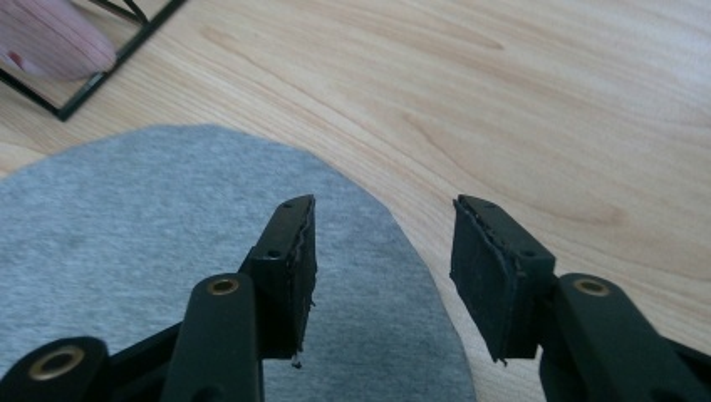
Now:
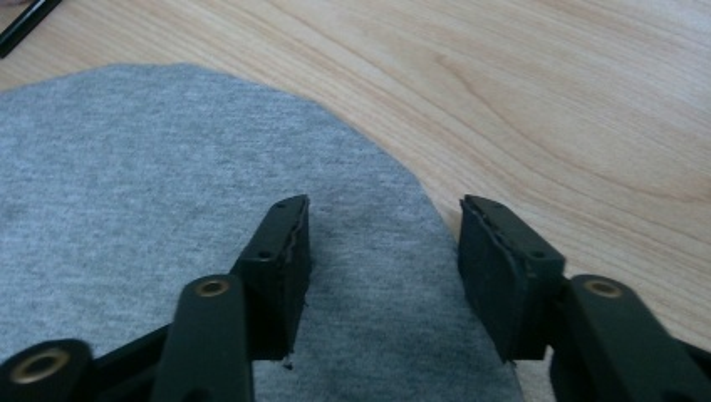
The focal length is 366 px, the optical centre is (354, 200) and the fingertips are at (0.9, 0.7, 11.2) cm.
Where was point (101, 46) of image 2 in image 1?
[142, 111]
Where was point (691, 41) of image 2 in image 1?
[598, 101]
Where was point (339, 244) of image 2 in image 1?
[329, 260]
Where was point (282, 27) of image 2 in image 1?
[284, 94]
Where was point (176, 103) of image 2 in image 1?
[203, 155]
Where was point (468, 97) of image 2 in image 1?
[428, 147]
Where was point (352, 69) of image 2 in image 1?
[339, 126]
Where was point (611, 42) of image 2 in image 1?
[538, 102]
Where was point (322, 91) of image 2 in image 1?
[315, 143]
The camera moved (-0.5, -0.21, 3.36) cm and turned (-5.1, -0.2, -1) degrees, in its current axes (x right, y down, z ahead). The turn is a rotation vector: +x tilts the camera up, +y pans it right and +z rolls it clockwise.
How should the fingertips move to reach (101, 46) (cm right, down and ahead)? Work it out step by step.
In image 1: (142, 111)
Lens distortion: small
Corrected for the turn = (142, 111) rotated by (5.1, 0.2, 1) degrees = (140, 72)
Shift in x = 140 - 101 = 39 px
Pixels from centre = 140 - 354 = -214 px
Depth = (focal length × move right - pixels from centre × move ahead) / shift = (366 × (-0.5) - (-214) × 3.36) / 39 = (-183 - (-719.04)) / 39 = 536.04 / 39 = 13.7 cm
Right of the camera ≈ -9.6 cm
Down from the camera ≈ -5.9 cm
From the fingertips = (right, down, depth) - fingertips = (-9.6, -5.9, 13.7) - (0.9, 0.7, 11.2) = (-10.5, -6.6, 2.5) cm
Between the fingers? no
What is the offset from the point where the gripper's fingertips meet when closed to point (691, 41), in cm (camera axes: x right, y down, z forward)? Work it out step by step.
In image 1: (598, 101)
Lens distortion: small
Corrected for the turn = (598, 101) rotated by (5.1, 0.2, 1) degrees = (609, 69)
Shift in x = 609 - 691 = -82 px
Pixels from centre = 609 - 354 = 255 px
Depth = (focal length × move right - pixels from centre × move ahead) / shift = (366 × (-0.5) - 255 × 3.36) / (-82) = (-183 - 856.8) / (-82) = -1039.8 / (-82) = 12.7 cm
Right of the camera = (x - centre x) × depth / focal length = (691 - 354) × 12.7 / 366 = 11.7 cm
Down from the camera = (y - centre y) × depth / focal length = (41 - 200) × 12.7 / 366 = -5.5 cm
From the fingertips = (right, down, depth) - fingertips = (11.7, -5.5, 12.7) - (0.9, 0.7, 11.2) = (10.8, -6.2, 1.5) cm
Between the fingers? no
